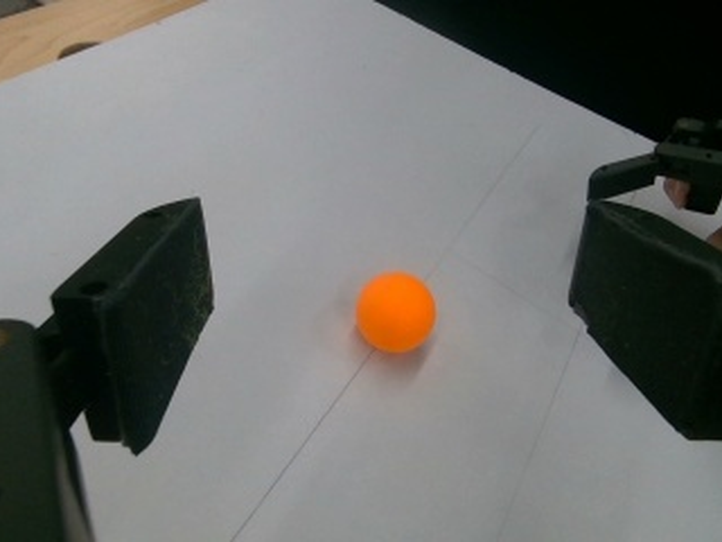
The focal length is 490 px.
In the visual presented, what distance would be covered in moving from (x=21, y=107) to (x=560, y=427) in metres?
0.373

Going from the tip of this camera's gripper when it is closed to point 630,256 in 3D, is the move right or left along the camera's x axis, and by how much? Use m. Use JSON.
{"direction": "right", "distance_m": 0.044}

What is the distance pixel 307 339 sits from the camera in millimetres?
250

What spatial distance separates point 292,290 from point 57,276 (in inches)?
4.59

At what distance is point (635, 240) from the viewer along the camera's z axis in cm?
8.7

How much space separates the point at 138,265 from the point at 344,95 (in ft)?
1.115

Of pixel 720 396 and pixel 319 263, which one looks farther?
pixel 319 263

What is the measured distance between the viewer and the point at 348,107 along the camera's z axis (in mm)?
378

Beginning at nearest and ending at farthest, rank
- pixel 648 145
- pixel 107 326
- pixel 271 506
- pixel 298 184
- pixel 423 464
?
pixel 107 326 → pixel 271 506 → pixel 423 464 → pixel 298 184 → pixel 648 145

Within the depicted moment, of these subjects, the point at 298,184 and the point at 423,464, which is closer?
the point at 423,464

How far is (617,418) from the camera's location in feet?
0.852

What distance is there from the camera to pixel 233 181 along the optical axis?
0.305 meters

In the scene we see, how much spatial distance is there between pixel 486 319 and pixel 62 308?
0.243 meters

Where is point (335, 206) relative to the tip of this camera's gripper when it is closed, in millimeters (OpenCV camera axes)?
(-21, -36, 203)

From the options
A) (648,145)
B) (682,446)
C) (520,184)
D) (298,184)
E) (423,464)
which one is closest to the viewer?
(423,464)

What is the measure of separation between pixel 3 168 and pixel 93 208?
6.0 centimetres

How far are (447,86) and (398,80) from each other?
0.148ft

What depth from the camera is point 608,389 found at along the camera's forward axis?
0.269 m

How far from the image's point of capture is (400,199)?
327 mm

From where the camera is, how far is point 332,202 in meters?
0.312

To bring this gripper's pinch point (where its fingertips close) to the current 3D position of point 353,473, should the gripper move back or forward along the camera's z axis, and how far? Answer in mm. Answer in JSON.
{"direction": "forward", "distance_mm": 107}

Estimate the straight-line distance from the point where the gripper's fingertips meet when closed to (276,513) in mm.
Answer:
143

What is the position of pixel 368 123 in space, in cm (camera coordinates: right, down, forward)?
(0.6, -11.2, 37.1)

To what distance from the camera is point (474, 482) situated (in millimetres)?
223

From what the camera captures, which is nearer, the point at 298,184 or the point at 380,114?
the point at 298,184

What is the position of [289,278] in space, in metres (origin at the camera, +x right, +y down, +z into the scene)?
(-0.039, 0.004, 0.270)

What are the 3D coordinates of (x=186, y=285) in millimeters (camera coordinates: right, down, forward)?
(-33, 3, 92)
